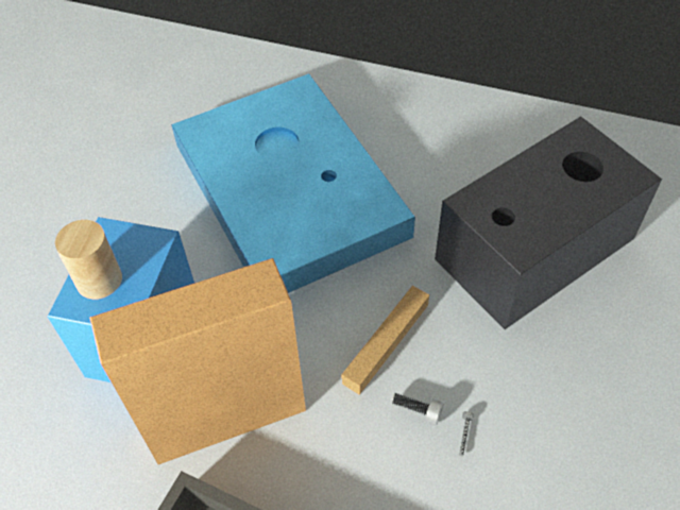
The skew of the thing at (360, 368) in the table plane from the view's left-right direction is 54 degrees.
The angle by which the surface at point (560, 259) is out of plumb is 0 degrees.
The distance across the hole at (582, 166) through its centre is 2.7 centimeters.
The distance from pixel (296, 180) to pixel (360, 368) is 15.2 centimeters.
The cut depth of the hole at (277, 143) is 0.4 centimeters.
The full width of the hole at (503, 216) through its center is 1.5 centimeters.
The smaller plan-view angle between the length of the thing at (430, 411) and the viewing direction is 67 degrees.
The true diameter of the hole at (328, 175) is 1.2 centimeters.
